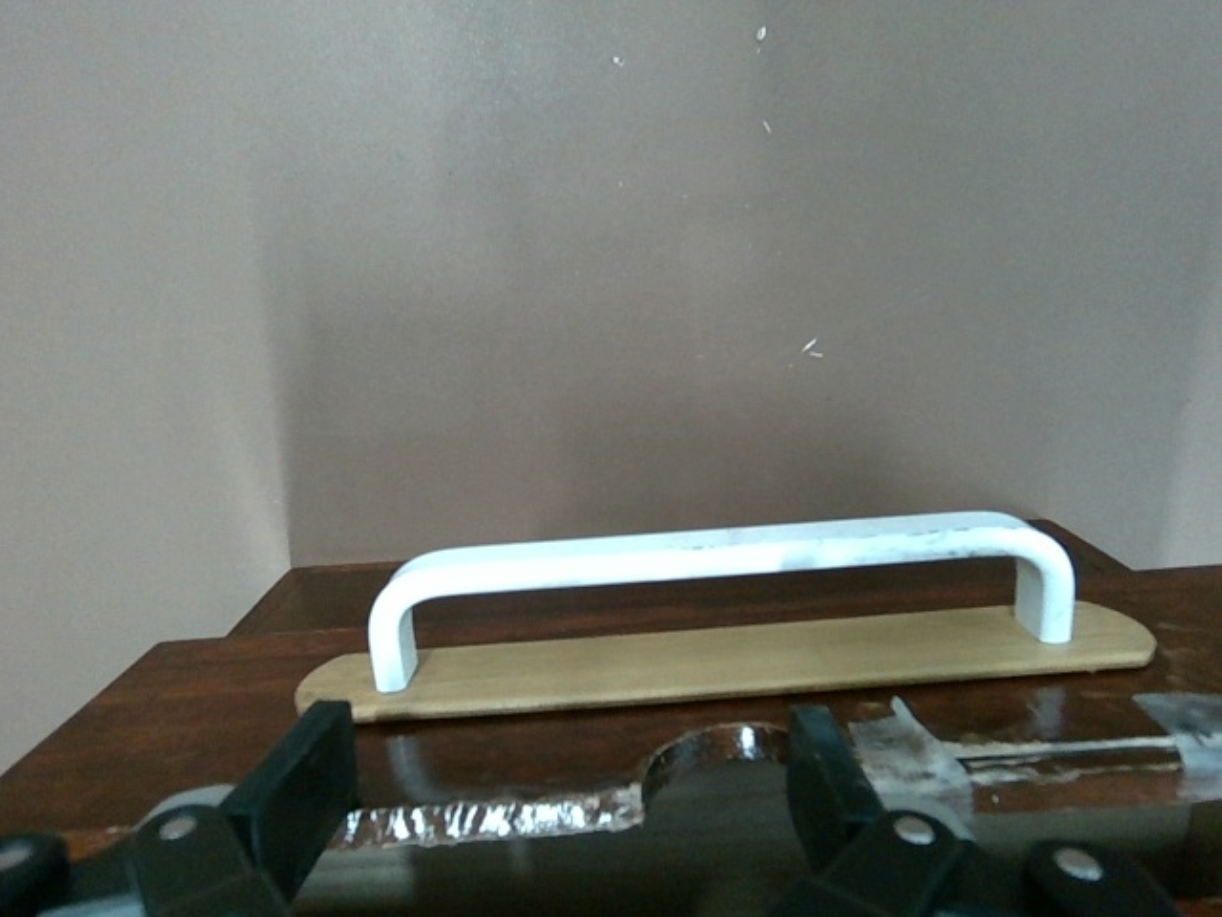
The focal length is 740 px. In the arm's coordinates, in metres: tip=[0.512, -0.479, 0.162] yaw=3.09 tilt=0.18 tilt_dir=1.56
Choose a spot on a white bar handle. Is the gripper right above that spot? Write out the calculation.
White bar handle: at (718, 560)
Spot straight below the gripper: (570, 746)
Error right in the picture ≈ 0.035 m
Error up in the picture ≈ 0.038 m
Picture right, in the arm's axes = (cos(yaw), sin(yaw)) = (cos(3.09), sin(3.09)) = (-0.999, 0.052)
Picture up, in the arm's axes = (-sin(yaw), cos(yaw)) = (-0.052, -0.999)
Move = error right × picture right + error up × picture up = 0.035 × (-0.999, 0.052) + 0.038 × (-0.052, -0.999) = (-0.037, -0.036) m
Goal = tip + move = (0.512, -0.479) + (-0.037, -0.036) = (0.475, -0.515) m
Length of the move = √((-0.037)² + (-0.036)²) = 0.052 m
Lined up (within 0.02 m)? 0.052 ≥ 0.02, so no
